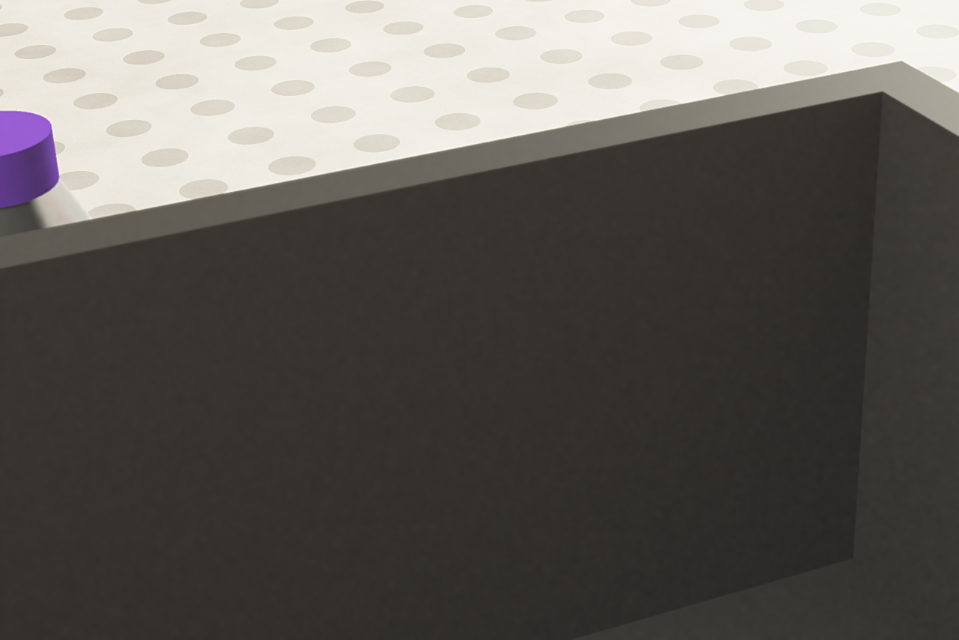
In this picture, how far from the camera is point (455,571)?
[A] 7.9 inches [B] 32.7 inches [C] 16.0 inches
C
Compute the depth of point (820,497) in camera coordinates.
[A] 17.3 inches [B] 36.4 inches
A
How much is the distance from point (253,453) to point (911,127)?
[A] 2.8 inches [B] 24.8 inches [C] 5.8 inches [D] 12.0 inches
C
Tell me the distance between point (820,497) and point (778,456).
0.7 inches.
please estimate depth for point (182,285)
[A] 20.8 inches [B] 13.9 inches
B
Checking: how far is point (253,453) from my camera right now?
[A] 8.2 inches [B] 14.8 inches
B
distance from camera to point (582,311)?
[A] 27.5 inches [B] 15.4 inches [C] 4.8 inches [D] 8.6 inches
B
what depth is point (911,127) at
[A] 8.9 inches [B] 45.3 inches [C] 26.3 inches [D] 15.3 inches
D
